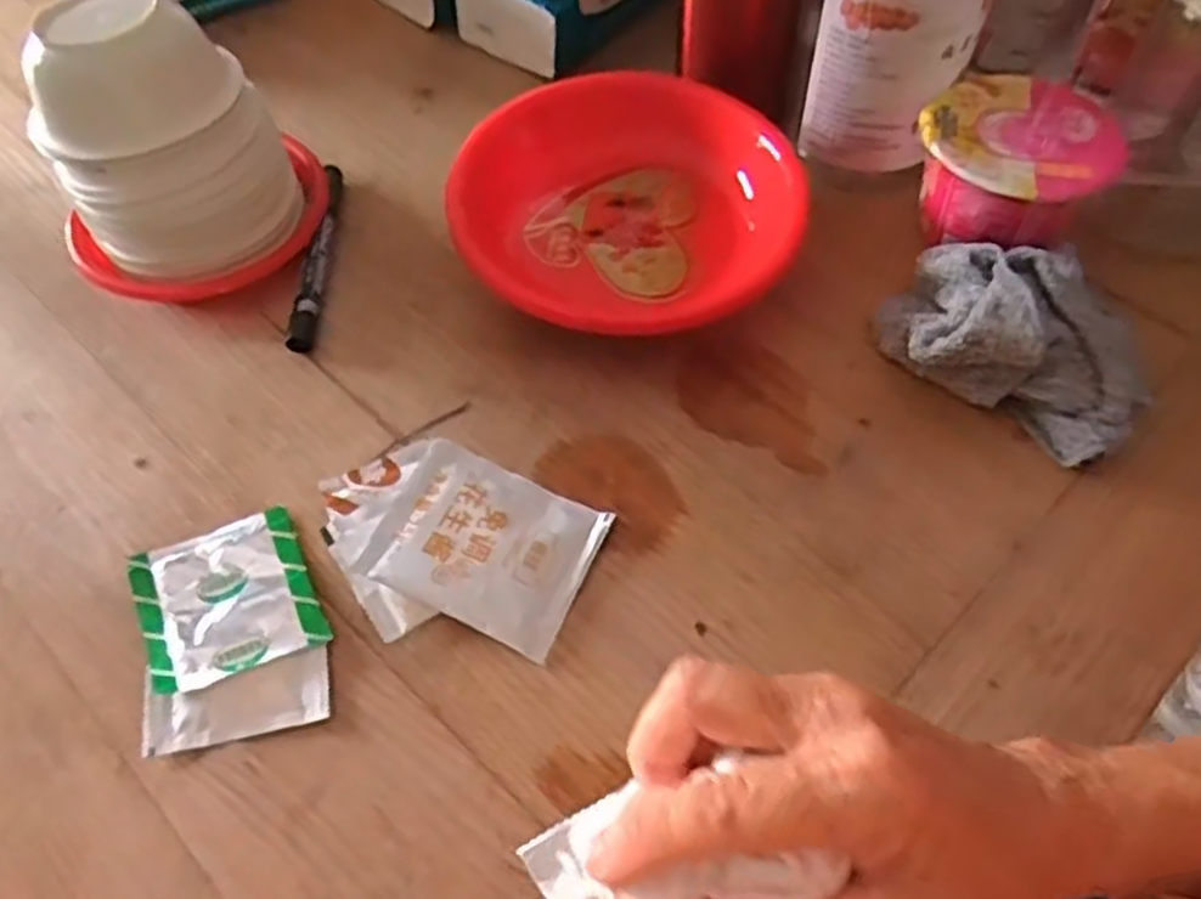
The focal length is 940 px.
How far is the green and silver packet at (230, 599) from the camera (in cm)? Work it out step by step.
Edges: (141, 633), (310, 575)
Physical size ≈ 8.1 cm
Size in the image = √((310 − 141)² + (633 − 575)²) = 179 px
Distance = focal length × physical size / size in the image = 940 × 8.1 / 179 = 42.5 cm
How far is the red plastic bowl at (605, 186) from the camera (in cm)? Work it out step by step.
Edges: (444, 201), (809, 201)
Physical size ≈ 20.4 cm
Size in the image = 809 − 444 = 365 px
Distance = focal length × physical size / size in the image = 940 × 20.4 / 365 = 52.5 cm
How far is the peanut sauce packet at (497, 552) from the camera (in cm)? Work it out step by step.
Edges: (393, 498), (579, 590)
Physical size ≈ 9.6 cm
Size in the image = √((579 − 393)² + (590 − 498)²) = 208 px
Distance = focal length × physical size / size in the image = 940 × 9.6 / 208 = 43.4 cm
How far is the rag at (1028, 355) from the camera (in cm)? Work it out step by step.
Edges: (917, 263), (1147, 404)
Physical size ≈ 13.6 cm
Size in the image = √((1147 − 917)² + (404 − 263)²) = 270 px
Distance = focal length × physical size / size in the image = 940 × 13.6 / 270 = 47.3 cm
